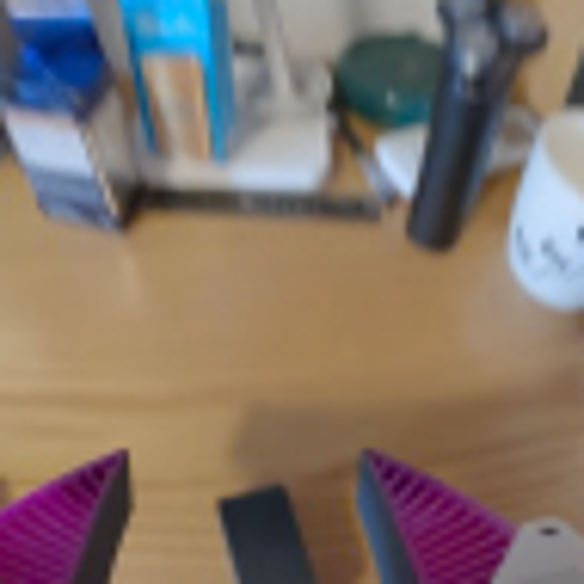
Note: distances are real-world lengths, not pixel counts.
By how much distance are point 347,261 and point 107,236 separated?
0.513ft

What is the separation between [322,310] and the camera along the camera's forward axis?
310mm

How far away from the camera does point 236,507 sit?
0.681 ft

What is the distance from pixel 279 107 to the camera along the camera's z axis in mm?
359

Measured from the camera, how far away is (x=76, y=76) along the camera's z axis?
25.8 cm

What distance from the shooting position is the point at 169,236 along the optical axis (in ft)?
1.114

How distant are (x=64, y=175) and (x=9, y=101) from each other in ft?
0.191

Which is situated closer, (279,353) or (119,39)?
(279,353)

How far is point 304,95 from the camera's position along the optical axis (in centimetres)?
36.8

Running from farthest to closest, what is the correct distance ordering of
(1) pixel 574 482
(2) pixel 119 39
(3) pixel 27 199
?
(2) pixel 119 39 > (3) pixel 27 199 > (1) pixel 574 482

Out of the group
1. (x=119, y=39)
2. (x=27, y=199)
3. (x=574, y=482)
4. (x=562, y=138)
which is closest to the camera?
(x=574, y=482)

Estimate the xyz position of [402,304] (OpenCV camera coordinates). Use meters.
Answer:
(0.065, 0.008, 0.313)

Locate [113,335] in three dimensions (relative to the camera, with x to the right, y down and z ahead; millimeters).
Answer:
(-101, 26, 297)

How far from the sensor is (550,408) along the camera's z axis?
274 mm

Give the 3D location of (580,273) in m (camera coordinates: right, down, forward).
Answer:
(0.164, -0.007, 0.272)

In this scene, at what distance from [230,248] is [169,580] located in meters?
0.199

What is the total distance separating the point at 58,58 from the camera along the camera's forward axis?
0.867ft

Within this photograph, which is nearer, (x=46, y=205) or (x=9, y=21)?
(x=9, y=21)

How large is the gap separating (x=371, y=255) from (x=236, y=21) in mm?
249

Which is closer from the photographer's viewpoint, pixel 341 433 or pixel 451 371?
pixel 341 433

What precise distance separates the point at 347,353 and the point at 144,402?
0.369 feet

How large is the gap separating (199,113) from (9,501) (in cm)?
24.8

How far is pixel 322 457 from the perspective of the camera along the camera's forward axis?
0.260m
